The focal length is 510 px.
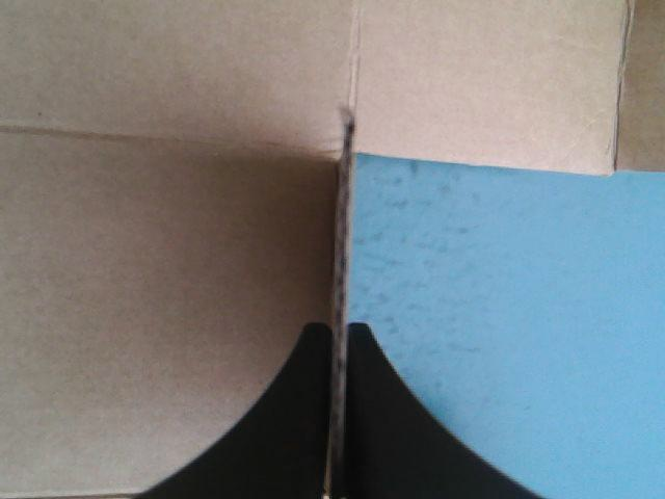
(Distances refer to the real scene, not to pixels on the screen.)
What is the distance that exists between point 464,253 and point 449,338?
0.036m

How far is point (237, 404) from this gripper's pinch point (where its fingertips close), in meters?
0.080

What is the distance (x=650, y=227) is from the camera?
22.9cm

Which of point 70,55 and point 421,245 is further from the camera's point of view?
point 421,245

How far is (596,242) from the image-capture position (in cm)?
22.2

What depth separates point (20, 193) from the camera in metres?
0.157

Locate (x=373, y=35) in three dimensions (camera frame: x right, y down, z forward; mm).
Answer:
(15, -66, 179)

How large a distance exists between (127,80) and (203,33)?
28 mm

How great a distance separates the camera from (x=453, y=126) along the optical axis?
19.3 centimetres

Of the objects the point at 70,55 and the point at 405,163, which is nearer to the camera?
the point at 70,55

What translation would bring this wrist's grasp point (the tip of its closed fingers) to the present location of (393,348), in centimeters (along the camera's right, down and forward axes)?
(2.3, 1.7, 8.2)

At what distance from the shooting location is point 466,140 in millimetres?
195

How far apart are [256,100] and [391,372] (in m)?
0.109

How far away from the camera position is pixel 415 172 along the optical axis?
19.3 cm

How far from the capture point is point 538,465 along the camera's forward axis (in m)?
0.237

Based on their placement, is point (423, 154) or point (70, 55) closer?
point (70, 55)

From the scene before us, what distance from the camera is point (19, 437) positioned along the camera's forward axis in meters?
0.169

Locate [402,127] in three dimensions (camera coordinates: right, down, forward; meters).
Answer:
(0.026, -0.036, 0.187)

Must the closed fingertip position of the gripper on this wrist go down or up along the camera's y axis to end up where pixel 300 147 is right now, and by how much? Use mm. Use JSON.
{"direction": "up", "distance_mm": 59}

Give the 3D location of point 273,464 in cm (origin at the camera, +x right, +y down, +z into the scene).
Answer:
(-0.7, 3.1, 6.6)

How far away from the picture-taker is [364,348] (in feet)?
0.341

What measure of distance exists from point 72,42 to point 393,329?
148 millimetres

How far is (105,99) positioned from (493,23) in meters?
0.137

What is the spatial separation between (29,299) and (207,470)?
4.96 inches

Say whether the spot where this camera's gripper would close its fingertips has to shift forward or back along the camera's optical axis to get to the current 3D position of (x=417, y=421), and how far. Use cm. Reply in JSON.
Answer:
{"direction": "back", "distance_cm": 4.3}
